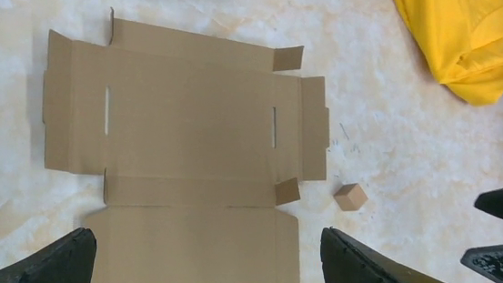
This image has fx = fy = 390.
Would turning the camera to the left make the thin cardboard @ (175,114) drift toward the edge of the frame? no
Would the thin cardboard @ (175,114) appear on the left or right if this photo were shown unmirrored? left
